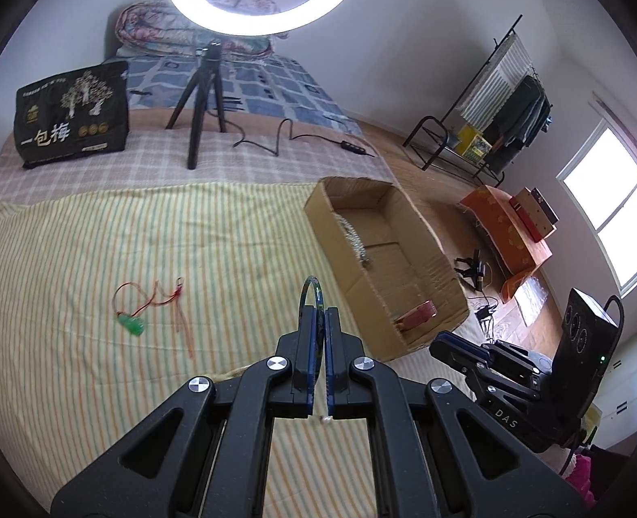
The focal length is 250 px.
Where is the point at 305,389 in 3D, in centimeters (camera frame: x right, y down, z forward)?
(-0.4, 4.1, 7.1)

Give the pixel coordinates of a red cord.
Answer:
(143, 307)

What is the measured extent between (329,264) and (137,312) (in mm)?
243

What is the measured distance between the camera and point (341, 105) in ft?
5.335

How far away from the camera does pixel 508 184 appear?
7.456 feet

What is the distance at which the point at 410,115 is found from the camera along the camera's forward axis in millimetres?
1830

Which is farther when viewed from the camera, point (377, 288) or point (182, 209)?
point (377, 288)

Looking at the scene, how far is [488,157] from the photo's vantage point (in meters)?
1.916

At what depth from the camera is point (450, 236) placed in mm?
1291

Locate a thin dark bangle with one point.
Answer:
[310, 287]

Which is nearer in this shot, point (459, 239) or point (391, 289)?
point (391, 289)

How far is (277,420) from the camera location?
0.202 m

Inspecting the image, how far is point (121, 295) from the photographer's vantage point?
0.642 feet

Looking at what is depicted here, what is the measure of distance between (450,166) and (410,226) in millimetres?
2307

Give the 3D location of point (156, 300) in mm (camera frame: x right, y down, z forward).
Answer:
(-164, 44, 213)

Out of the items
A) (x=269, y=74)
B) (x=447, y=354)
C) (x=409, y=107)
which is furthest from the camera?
(x=409, y=107)

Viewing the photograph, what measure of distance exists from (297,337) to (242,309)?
17.3cm

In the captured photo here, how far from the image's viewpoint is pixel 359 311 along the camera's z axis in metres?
0.293

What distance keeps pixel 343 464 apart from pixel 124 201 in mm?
405
